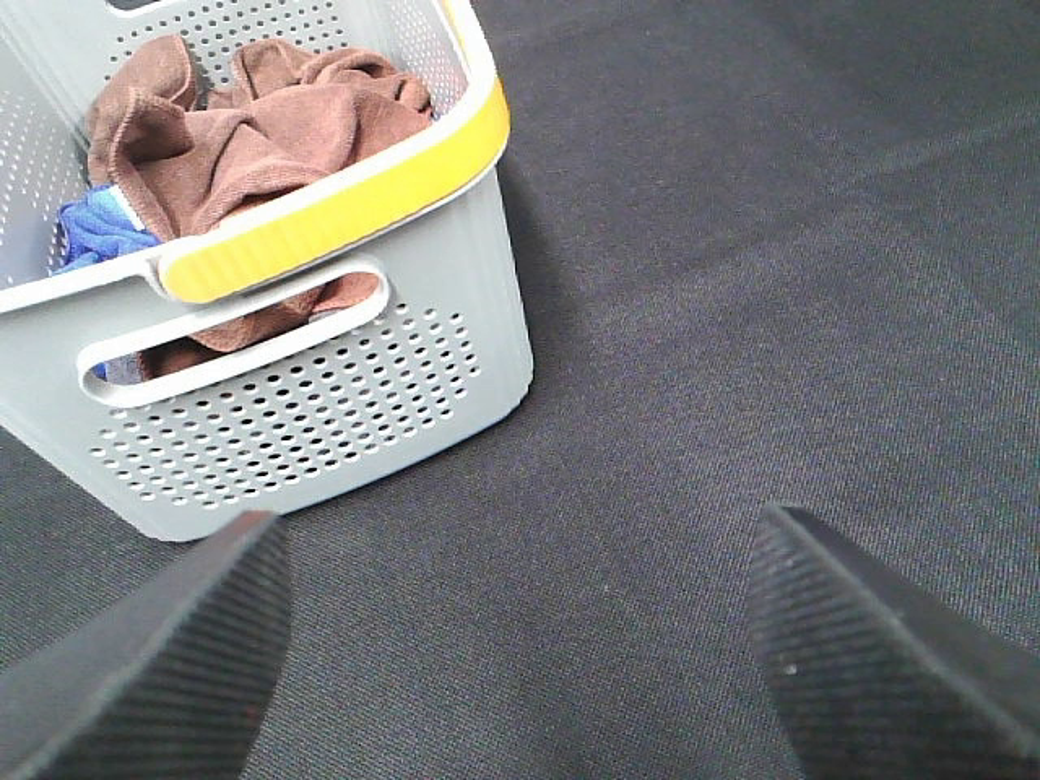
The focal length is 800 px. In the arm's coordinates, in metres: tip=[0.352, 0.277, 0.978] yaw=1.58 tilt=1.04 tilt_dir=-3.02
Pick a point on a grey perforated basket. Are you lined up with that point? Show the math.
Grey perforated basket: at (327, 408)
Spot straight below the gripper: below the picture
Offset right in the picture ≈ -0.116 m
Offset up in the picture ≈ 0.158 m
Picture right, in the arm's axes = (cos(yaw), sin(yaw)) = (cos(1.58), sin(1.58)) = (-0.009, 1.000)
Picture up, in the arm's axes = (-sin(yaw), cos(yaw)) = (-1.000, -0.009)
Move = offset right * picture right + offset up * picture up = -0.116 * (-0.009, 1.000) + 0.158 * (-1.000, -0.009) = (-0.157, -0.117) m
Goal = tip + move = (0.352, 0.277) + (-0.157, -0.117) = (0.195, 0.160) m
Length of the move = sqrt((-0.157)^2 + (-0.117)^2) = 0.196 m
Lined up (within 0.02 m)? 0.196 >= 0.02, so no
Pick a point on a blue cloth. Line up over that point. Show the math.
Blue cloth: at (98, 228)
Spot straight below the gripper: below the picture
Offset right in the picture ≈ -0.274 m
Offset up in the picture ≈ 0.301 m
Picture right, in the arm's axes = (cos(yaw), sin(yaw)) = (cos(1.58), sin(1.58)) = (-0.009, 1.000)
Picture up, in the arm's axes = (-sin(yaw), cos(yaw)) = (-1.000, -0.009)
Move = offset right * picture right + offset up * picture up = -0.274 * (-0.009, 1.000) + 0.301 * (-1.000, -0.009) = (-0.299, -0.277) m
Goal = tip + move = (0.352, 0.277) + (-0.299, -0.277) = (0.053, 0.000) m
Length of the move = sqrt((-0.299)^2 + (-0.277)^2) = 0.408 m
Already lined up (within 0.02 m)? 0.408 >= 0.02, so no
